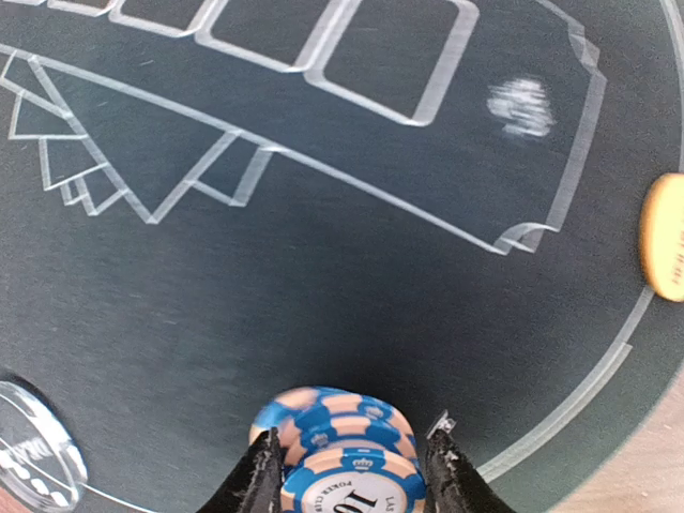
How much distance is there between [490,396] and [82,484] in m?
0.158

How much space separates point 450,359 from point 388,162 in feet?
0.193

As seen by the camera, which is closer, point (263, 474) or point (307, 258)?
point (263, 474)

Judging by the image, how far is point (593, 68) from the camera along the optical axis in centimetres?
9.1

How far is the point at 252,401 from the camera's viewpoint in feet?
0.326

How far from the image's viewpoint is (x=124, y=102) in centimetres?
8.6

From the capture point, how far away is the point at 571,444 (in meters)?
0.108

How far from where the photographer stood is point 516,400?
104 millimetres

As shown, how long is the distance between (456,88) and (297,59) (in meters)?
0.045

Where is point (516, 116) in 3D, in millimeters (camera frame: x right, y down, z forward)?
(51, -41, 93)

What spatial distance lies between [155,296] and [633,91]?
0.572 feet

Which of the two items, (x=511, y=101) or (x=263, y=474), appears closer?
(x=263, y=474)

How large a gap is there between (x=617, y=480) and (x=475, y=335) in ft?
0.419

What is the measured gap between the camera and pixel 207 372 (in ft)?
0.320

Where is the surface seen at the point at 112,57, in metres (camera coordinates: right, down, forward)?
(-0.070, -0.060, 0.084)

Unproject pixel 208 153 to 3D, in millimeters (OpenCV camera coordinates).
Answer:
(-36, -27, 90)

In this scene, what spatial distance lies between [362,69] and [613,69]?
9.2 centimetres

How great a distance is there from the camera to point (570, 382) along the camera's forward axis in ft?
0.343

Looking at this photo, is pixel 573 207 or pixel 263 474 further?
pixel 573 207

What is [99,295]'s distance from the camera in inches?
3.67

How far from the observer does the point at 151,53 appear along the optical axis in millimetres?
85
